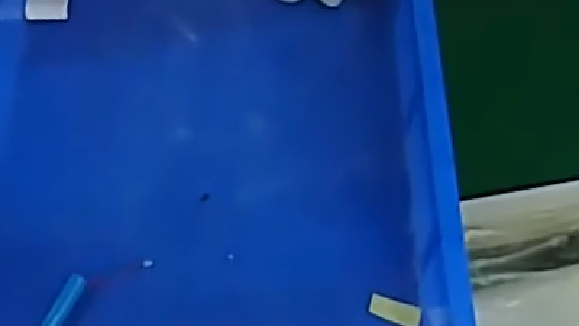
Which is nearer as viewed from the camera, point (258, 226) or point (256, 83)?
point (258, 226)

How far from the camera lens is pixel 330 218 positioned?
2.129 feet

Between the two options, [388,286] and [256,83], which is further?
[256,83]

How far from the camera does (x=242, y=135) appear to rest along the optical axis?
690 mm

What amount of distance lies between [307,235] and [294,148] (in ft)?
0.26

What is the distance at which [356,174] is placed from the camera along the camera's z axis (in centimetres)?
66.9

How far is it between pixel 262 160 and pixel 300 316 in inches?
5.26

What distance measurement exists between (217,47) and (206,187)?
0.14 m

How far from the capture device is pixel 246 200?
657mm

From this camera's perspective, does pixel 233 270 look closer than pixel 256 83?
Yes

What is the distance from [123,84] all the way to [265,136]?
0.13 meters

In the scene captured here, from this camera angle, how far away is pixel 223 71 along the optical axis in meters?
0.73

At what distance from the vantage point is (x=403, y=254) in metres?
0.63

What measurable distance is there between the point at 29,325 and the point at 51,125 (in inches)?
6.91

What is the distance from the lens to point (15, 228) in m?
0.62

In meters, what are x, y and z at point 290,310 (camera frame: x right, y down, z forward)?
(-0.001, 0.103, 0.608)

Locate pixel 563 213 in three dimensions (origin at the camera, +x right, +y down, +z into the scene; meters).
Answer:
(0.200, 0.036, 0.664)

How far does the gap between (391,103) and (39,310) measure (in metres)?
0.33

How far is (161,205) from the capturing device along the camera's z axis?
652mm

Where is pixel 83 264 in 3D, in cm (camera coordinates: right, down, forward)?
(-15.1, 7.5, 61.1)

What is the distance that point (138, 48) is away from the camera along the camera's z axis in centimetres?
73.7
